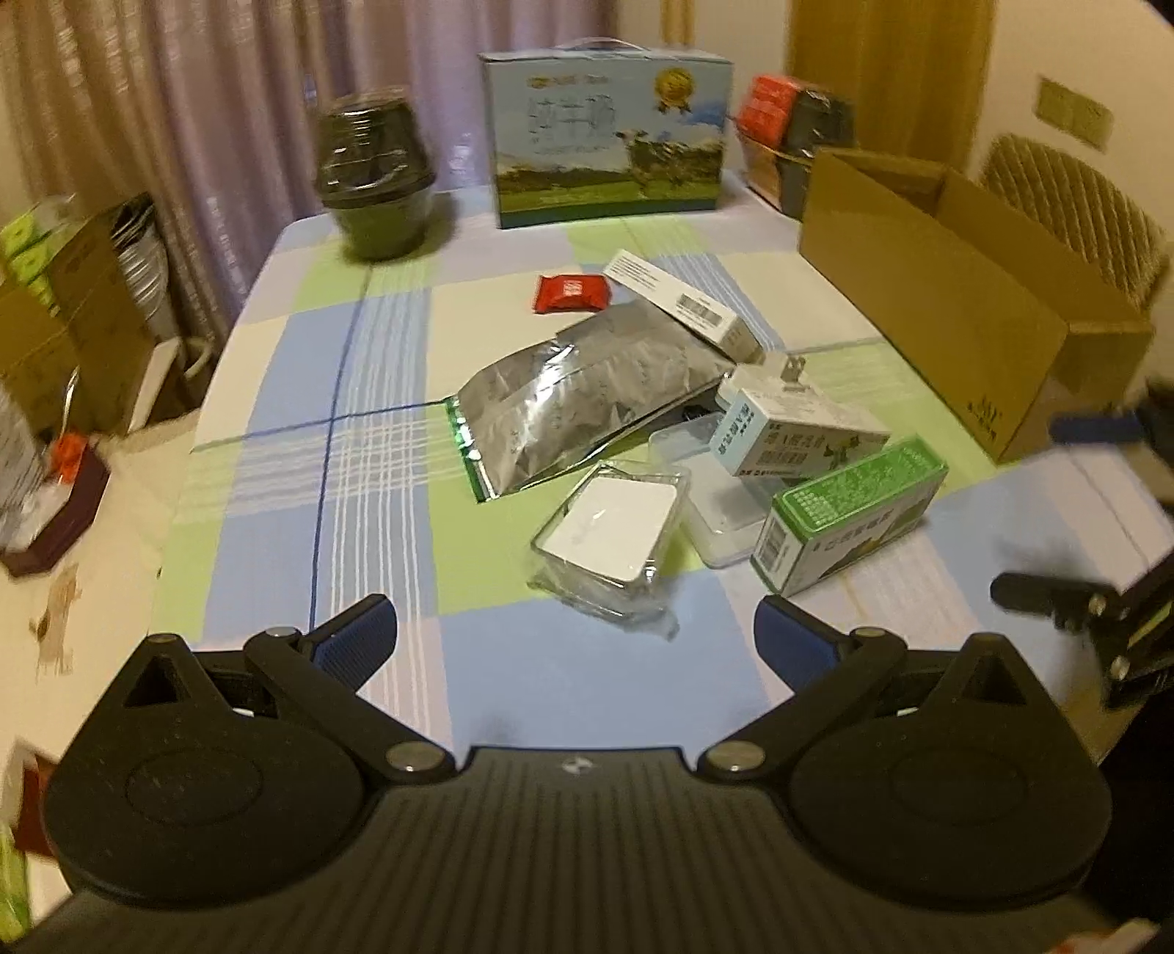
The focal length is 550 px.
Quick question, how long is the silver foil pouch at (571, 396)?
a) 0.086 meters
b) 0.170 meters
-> b
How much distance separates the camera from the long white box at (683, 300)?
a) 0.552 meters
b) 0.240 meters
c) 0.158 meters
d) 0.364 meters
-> d
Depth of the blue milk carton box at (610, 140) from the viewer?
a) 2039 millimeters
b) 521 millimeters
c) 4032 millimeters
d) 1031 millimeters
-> b
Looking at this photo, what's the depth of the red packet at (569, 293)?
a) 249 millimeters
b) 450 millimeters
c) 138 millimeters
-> b
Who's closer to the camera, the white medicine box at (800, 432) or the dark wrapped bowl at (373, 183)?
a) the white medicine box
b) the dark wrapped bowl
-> a
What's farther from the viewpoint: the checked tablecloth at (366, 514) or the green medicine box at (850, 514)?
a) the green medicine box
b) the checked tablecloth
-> b
